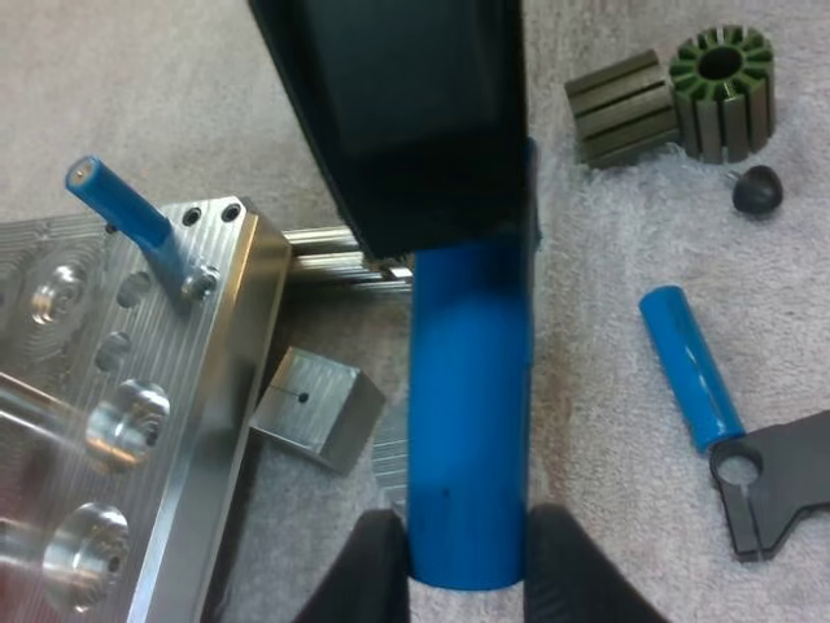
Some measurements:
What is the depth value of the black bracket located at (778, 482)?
approximately 10 inches
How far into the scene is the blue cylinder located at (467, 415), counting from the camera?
approximately 4 inches
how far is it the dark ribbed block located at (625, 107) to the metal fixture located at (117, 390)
approximately 10 inches
